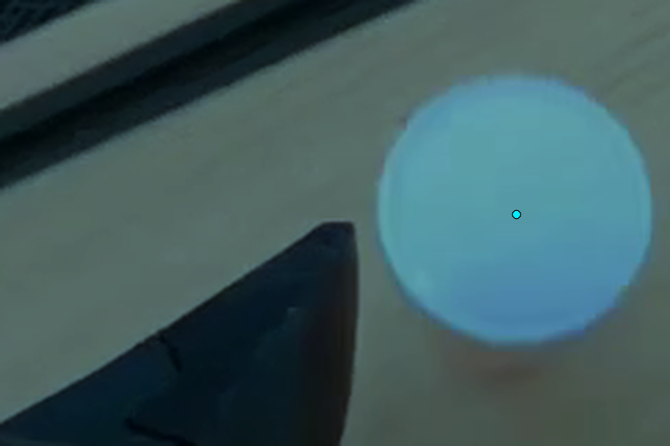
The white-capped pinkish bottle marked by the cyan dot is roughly 2.6 centimeters across.
